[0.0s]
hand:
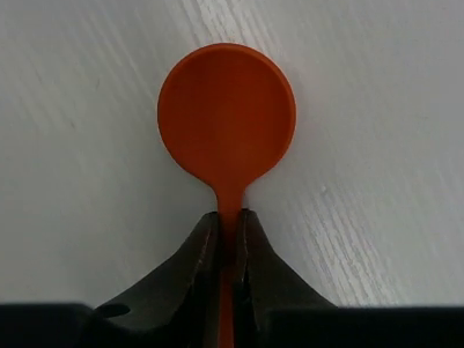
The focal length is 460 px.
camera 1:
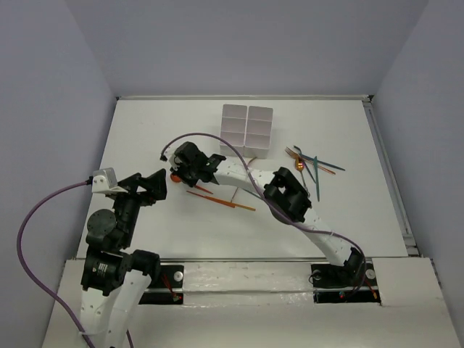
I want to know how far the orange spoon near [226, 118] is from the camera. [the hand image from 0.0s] Approximately 5.5 in
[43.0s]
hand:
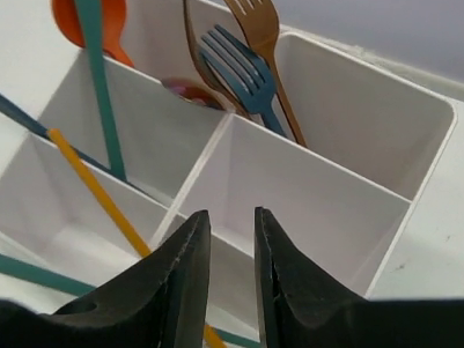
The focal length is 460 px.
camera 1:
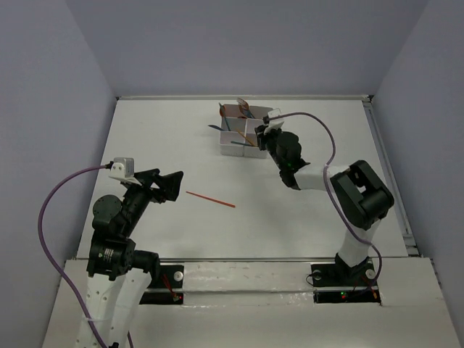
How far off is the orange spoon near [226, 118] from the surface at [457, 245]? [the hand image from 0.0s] Approximately 3.4 in
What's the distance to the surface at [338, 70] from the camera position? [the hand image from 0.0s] Approximately 5.6 in
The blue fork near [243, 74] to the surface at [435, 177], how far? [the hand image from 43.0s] Approximately 8.2 in
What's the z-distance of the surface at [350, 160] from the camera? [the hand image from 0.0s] Approximately 5.7 in
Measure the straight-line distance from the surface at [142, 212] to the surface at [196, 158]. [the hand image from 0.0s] Approximately 1.0 in
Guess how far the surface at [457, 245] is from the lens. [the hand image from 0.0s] Approximately 5.9 in
